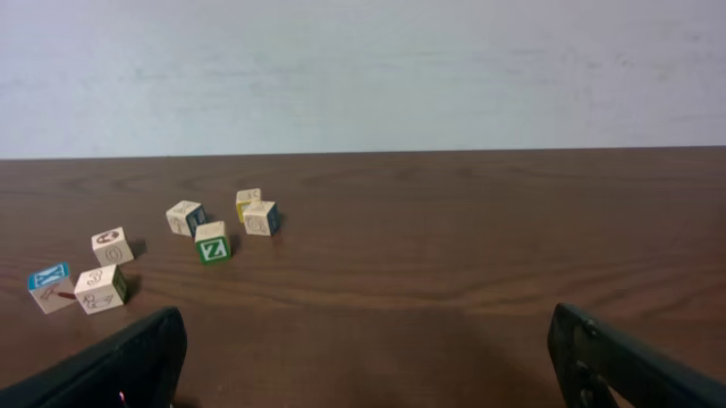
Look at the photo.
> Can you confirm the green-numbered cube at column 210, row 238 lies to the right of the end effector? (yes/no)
no
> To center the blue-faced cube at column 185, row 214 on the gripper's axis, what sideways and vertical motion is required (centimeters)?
left by 20.0 centimeters and down by 11.5 centimeters
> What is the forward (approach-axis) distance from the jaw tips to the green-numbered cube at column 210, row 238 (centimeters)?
25.1 centimeters
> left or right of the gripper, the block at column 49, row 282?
left
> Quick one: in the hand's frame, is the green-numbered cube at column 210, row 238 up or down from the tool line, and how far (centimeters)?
down by 11.7 centimeters
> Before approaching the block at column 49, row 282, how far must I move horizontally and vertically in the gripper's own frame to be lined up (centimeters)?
left by 28.2 centimeters and down by 13.2 centimeters
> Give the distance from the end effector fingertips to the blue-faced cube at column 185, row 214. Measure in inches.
14.9 inches
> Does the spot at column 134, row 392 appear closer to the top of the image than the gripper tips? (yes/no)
no
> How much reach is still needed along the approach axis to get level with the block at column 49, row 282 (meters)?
0.196 meters
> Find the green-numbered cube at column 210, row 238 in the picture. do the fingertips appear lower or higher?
lower
